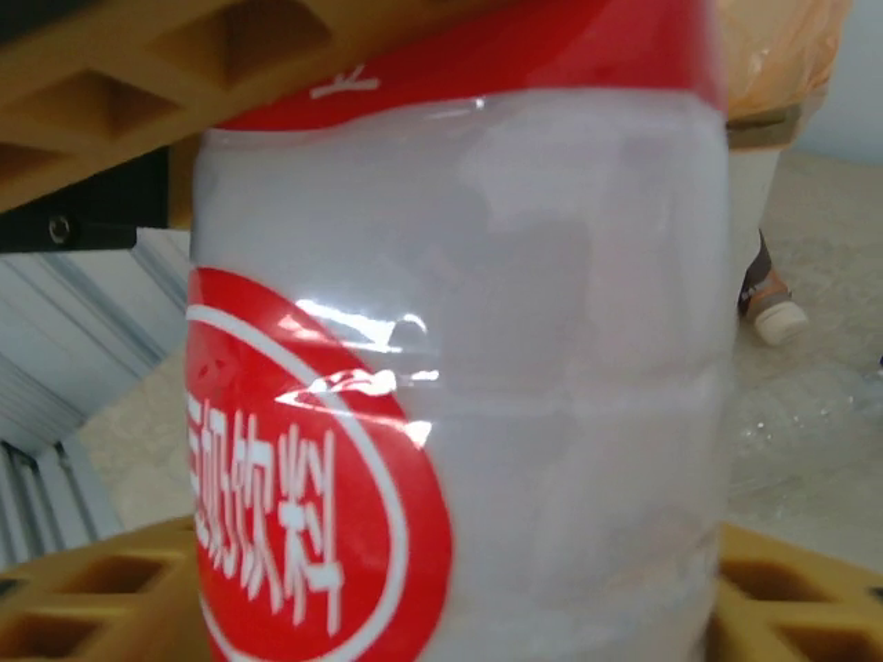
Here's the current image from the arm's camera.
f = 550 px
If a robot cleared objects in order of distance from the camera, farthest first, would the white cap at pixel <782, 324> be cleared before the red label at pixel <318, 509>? yes
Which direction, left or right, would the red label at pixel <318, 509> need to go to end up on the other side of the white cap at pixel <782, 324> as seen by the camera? right
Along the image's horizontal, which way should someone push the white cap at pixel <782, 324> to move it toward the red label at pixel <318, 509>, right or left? left
